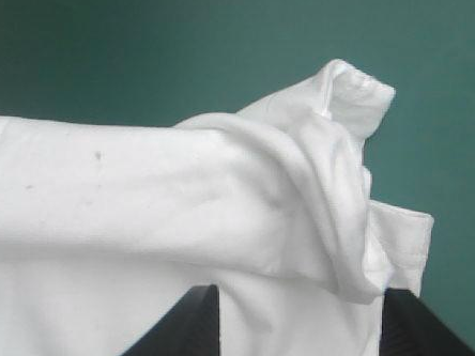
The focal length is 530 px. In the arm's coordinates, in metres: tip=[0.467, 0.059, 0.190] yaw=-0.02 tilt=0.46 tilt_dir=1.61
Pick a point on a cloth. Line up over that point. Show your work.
Cloth: at (82, 221)
Going straight down, the gripper lands at: (303, 285)
Error right in the image ≈ -0.095 m
Error up in the image ≈ 0.025 m
Image right, in the arm's axes = (cos(yaw), sin(yaw)) = (cos(-0.02), sin(-0.02)) = (1.000, -0.020)
Image up, in the arm's axes = (-sin(yaw), cos(yaw)) = (0.020, 1.000)
Move = error right · image right + error up · image up = -0.095 · (1.000, -0.020) + 0.025 · (0.020, 1.000) = (-0.095, 0.027) m
New position = tip + move = (0.467, 0.059) + (-0.095, 0.027) = (0.372, 0.086) m
Length of the move = √((-0.095)² + 0.027²) = 0.099 m
Lined up already (within 0.02 m)? 0.099 ≥ 0.02, so no
